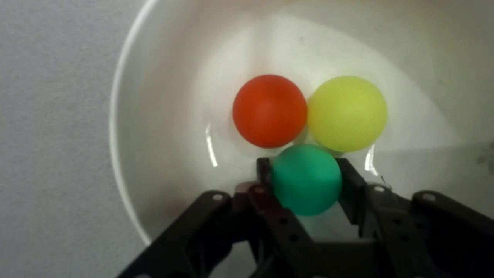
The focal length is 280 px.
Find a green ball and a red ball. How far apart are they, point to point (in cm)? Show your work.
Green ball: pixel (307, 181), depth ≈ 14.1 cm
Red ball: pixel (270, 111), depth ≈ 14.4 cm
Gap in the image plane ≈ 3.9 cm
Depth gap = 14.4 − 14.1 = 0.3 cm
Distance = √(gap in the image plane² + depth gap²) = √(3.9² + 0.3²) = 3.9 cm
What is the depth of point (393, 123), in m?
0.163
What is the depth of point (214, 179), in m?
0.176
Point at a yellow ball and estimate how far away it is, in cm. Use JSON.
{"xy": [347, 114], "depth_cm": 13.8}
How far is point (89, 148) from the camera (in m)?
0.204
